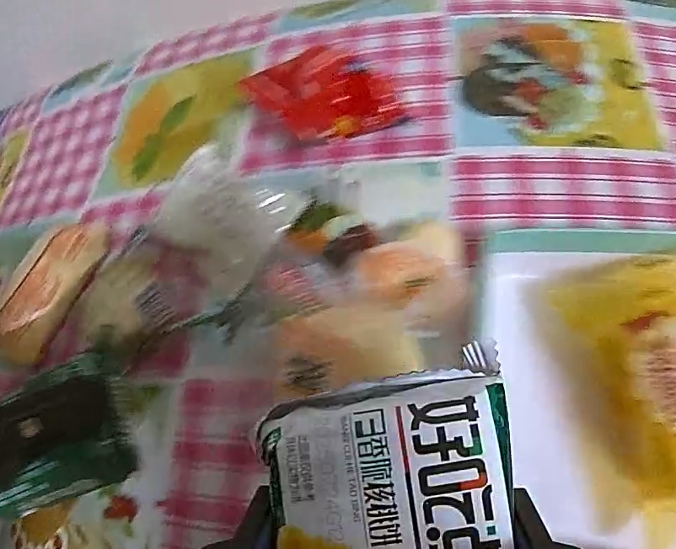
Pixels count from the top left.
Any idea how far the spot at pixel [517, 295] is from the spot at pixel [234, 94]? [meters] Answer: 0.236 m
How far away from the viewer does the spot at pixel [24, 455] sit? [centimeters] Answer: 12.8 cm
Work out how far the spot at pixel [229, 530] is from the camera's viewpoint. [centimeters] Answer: 19.5 cm
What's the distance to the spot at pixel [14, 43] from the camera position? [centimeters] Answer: 42.0 cm
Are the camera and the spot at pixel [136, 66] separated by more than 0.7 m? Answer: no
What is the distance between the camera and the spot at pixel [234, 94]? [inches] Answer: 13.3 in
